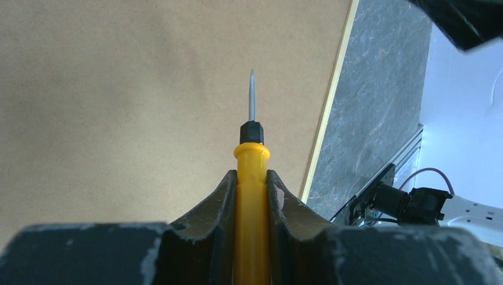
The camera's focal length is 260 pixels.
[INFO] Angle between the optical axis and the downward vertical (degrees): 45
